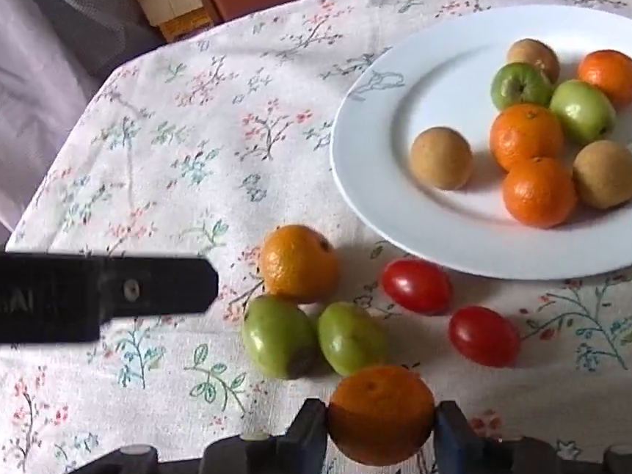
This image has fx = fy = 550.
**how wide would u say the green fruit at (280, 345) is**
around 2.9 cm

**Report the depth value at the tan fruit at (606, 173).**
around 19.7 cm

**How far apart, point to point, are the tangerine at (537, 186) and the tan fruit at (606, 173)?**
around 2.9 cm

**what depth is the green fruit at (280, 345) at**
around 20.0 cm

